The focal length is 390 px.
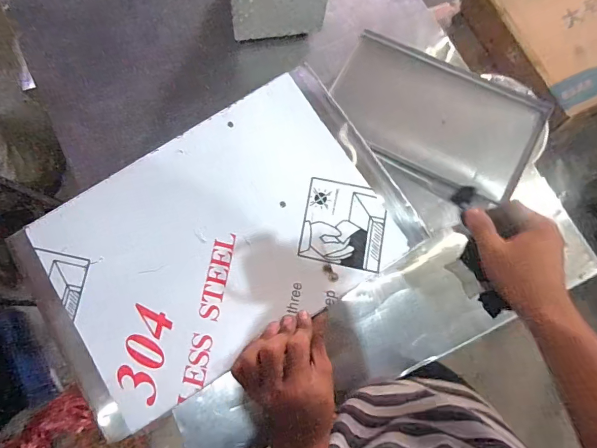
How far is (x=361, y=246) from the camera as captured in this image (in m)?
0.432

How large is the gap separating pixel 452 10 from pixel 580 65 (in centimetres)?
49.1

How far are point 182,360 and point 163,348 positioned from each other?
25 millimetres

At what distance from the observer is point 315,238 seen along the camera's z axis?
0.430 metres

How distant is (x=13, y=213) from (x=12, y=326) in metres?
0.359

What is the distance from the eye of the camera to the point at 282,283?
41.8cm

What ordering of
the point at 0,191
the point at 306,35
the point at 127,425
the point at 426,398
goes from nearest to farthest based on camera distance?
the point at 127,425
the point at 426,398
the point at 306,35
the point at 0,191

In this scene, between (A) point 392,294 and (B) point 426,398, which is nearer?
(B) point 426,398

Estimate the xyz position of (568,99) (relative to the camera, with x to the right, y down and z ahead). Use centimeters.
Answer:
(89.8, -41.7, 143.0)

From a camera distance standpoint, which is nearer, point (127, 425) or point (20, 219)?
point (127, 425)

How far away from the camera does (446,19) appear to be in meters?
1.648

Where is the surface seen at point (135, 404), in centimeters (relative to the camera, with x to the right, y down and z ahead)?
(-16.9, 18.7, 37.8)

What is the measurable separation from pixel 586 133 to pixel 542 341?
4.633 feet

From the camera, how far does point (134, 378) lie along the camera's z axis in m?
0.381

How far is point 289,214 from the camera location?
431 millimetres

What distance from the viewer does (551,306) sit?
409 millimetres

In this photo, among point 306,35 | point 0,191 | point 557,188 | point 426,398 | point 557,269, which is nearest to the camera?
point 557,269

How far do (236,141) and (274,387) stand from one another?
10.59 inches

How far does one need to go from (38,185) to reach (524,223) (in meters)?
1.404

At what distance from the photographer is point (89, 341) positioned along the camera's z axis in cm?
38.6

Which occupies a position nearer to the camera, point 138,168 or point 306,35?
point 138,168

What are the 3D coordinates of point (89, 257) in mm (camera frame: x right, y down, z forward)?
(-231, 36, 400)

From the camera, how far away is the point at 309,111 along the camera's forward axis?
46.2cm
